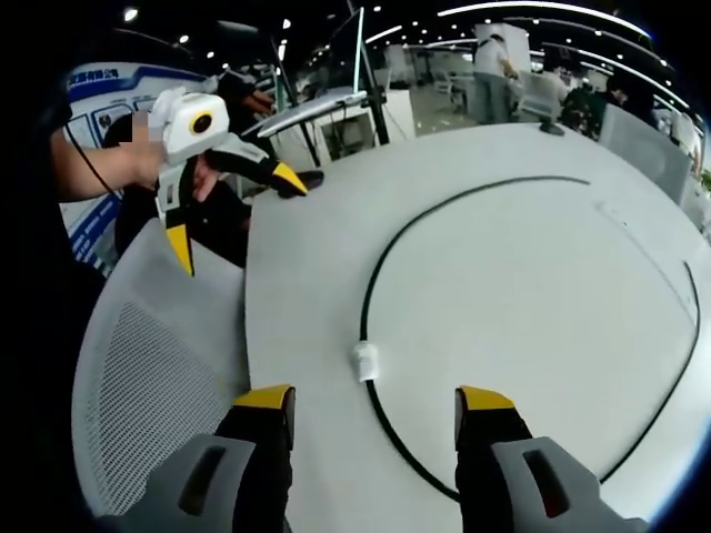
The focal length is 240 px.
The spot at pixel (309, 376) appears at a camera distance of 7.6 in.
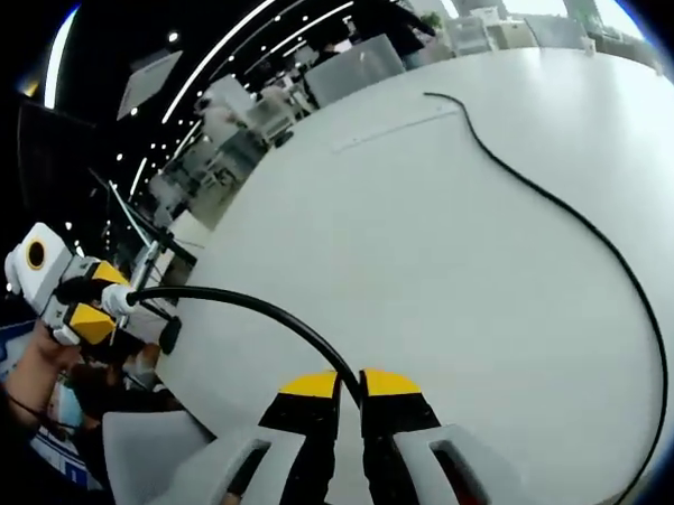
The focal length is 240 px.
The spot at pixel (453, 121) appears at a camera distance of 13.3 in.
